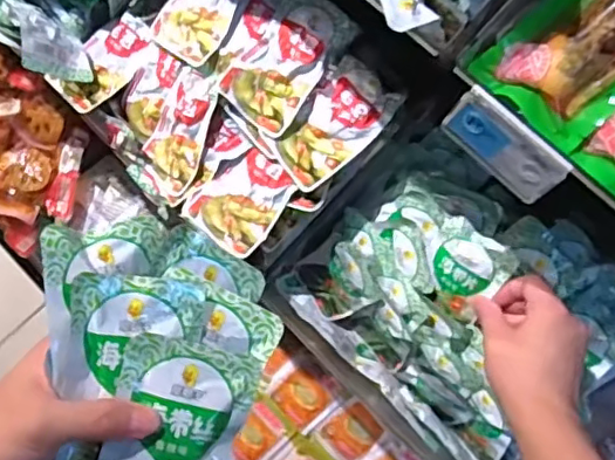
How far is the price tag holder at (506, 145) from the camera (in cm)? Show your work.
Edges: (456, 104), (552, 188)
Actual span ≈ 8.3 cm
Span in the image = sqrt((552 - 456)^2 + (188 - 104)^2) = 128 px
Focal length ≈ 670 px
Distance from the camera = focal length * actual span / span in the image = 670 * 8.3 / 128 = 43.4 cm
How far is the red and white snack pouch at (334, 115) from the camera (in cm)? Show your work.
Edges: (378, 77), (288, 172)
Actual span ≈ 11.5 cm
Span in the image = sqrt((378 - 288)^2 + (172 - 77)^2) = 131 px
Distance from the camera = focal length * actual span / span in the image = 670 * 11.5 / 131 = 58.8 cm
